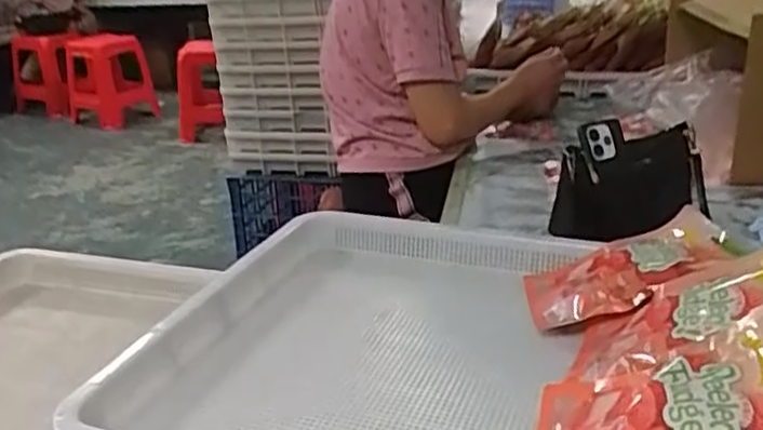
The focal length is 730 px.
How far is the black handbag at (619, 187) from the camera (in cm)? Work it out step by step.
Edges: (550, 216), (710, 216)
True size ≈ 22.6 cm
Apparent size = 710 - 550 = 160 px
Depth = focal length * true size / apparent size = 730 * 22.6 / 160 = 103.1 cm
